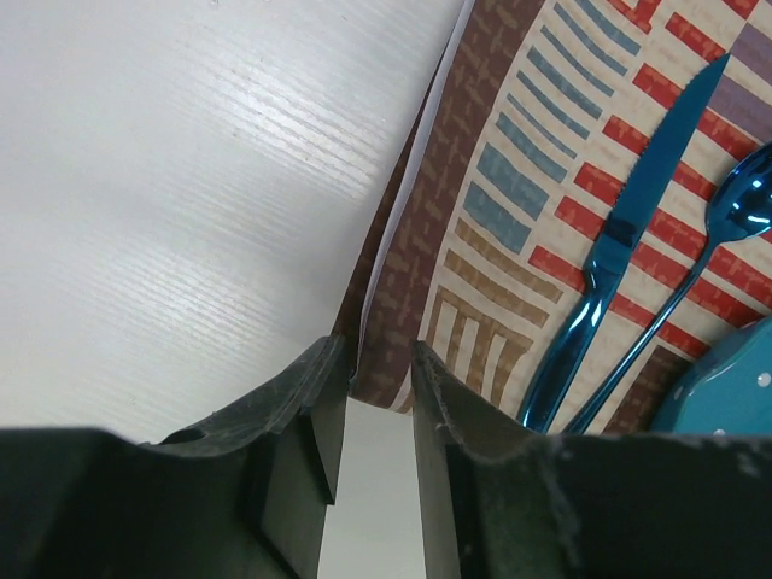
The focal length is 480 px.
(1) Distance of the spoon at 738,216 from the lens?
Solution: ~0.214 metres
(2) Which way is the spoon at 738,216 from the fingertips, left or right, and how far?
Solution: right: 0.173 metres
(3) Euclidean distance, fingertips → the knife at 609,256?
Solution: ~0.135 metres
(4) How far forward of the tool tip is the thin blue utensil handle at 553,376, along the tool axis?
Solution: ~0.034 metres
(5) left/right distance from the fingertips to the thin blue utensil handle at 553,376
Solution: right: 0.089 metres
